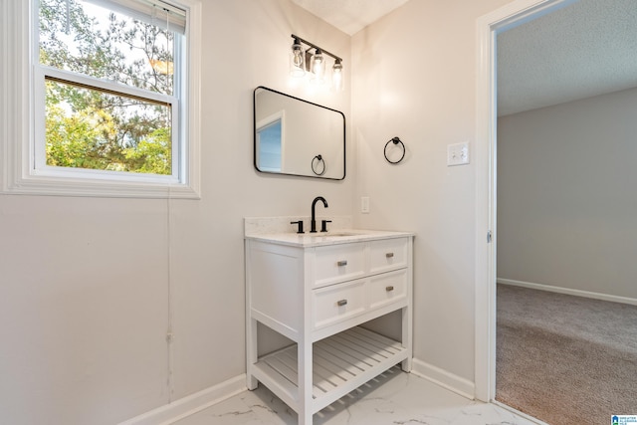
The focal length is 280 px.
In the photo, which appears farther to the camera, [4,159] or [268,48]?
[268,48]

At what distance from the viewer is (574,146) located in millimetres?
3451

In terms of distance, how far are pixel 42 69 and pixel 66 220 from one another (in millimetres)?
636

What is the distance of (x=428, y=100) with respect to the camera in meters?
1.77

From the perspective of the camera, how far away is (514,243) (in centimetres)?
396

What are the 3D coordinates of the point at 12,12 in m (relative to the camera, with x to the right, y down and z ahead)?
(-1.16, -0.76, 1.07)

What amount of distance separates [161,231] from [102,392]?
0.74m

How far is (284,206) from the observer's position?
1.84 meters

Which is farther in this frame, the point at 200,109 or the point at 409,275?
the point at 409,275

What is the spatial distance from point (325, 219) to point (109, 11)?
63.7 inches

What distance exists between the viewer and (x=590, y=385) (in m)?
1.66

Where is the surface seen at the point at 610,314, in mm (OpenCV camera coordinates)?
(2920, 1015, 2830)

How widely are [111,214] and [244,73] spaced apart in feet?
3.40

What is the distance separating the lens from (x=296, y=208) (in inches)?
74.9

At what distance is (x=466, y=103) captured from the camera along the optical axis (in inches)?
63.1

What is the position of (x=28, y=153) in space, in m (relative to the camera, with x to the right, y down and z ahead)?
(-1.15, -0.23, 1.12)

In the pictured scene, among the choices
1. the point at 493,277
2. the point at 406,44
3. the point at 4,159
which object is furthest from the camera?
the point at 406,44

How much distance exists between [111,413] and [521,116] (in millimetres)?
5030

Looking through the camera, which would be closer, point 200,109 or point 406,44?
point 200,109

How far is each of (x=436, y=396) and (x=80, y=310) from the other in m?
1.81

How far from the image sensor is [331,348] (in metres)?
1.80

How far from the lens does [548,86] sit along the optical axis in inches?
121

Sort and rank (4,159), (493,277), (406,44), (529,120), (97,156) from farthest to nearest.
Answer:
(529,120) > (406,44) > (493,277) > (97,156) > (4,159)
